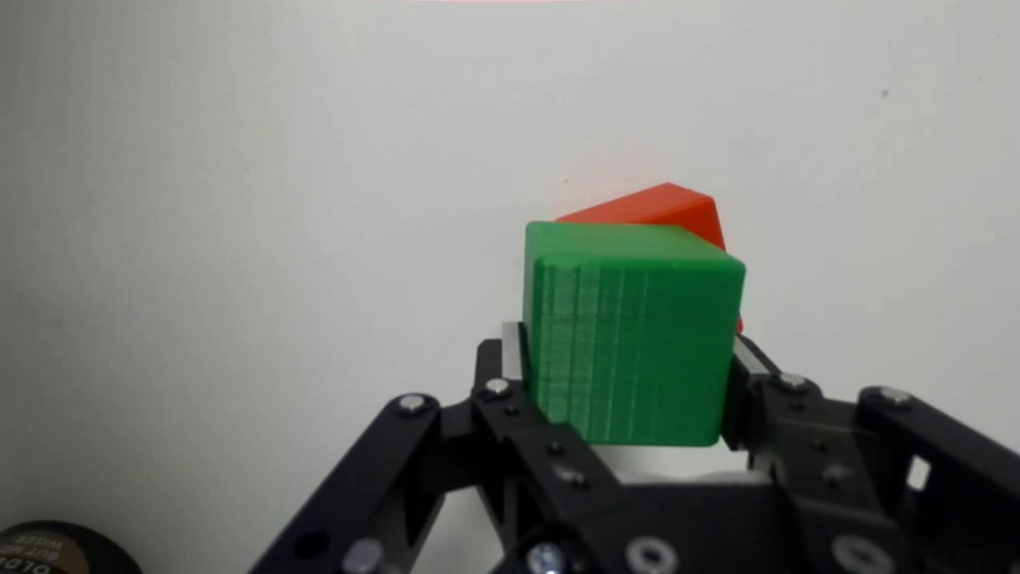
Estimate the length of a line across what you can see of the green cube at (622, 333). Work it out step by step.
Real size: about 5.2 cm
Edge pixels: (526, 330), (733, 337)
Apparent size = sqrt((733 - 526)^2 + (337 - 330)^2) = 207 px
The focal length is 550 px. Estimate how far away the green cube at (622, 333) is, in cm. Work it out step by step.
Depth = focal length * real size / apparent size = 550 * 5.2 / 207 = 13.8 cm
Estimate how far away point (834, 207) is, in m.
0.22
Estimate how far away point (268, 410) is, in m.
0.25
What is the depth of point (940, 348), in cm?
23.7
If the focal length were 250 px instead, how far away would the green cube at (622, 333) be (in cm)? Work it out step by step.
Depth = focal length * real size / apparent size = 250 * 5.2 / 207 = 6.3 cm
